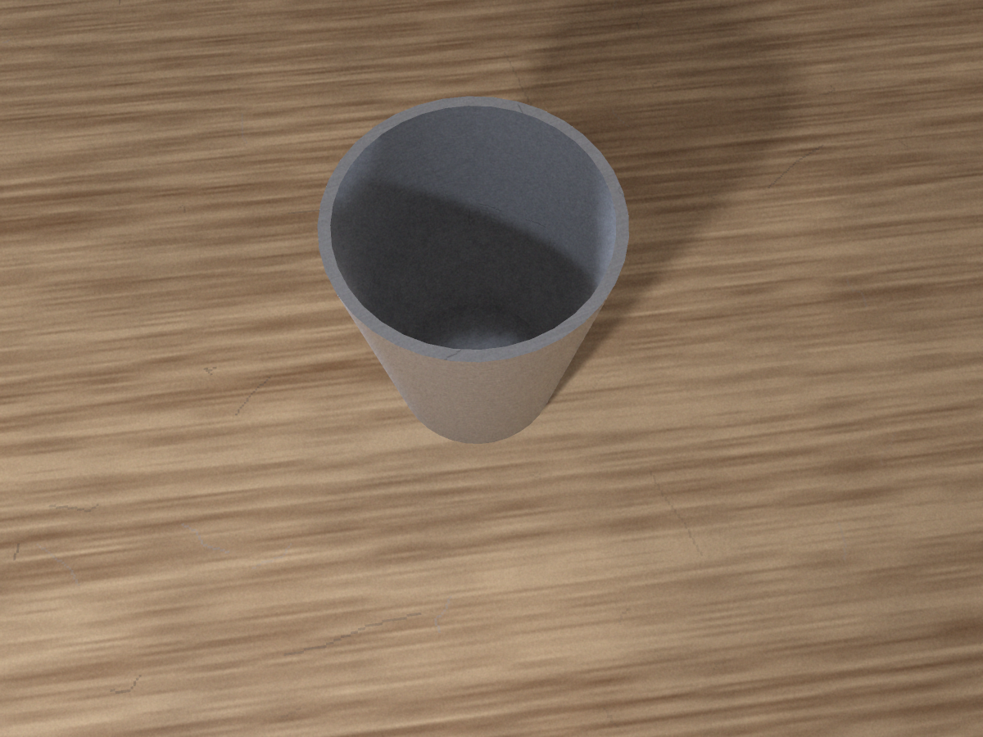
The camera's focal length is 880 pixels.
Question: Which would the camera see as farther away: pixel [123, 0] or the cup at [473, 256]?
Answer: pixel [123, 0]

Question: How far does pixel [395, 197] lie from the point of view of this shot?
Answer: 23 centimetres

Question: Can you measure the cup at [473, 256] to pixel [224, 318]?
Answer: 9 centimetres

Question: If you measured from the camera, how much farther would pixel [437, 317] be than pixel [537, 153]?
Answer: 6 centimetres

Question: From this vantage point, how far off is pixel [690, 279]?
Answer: 30 centimetres

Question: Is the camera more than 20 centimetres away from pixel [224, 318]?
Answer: yes

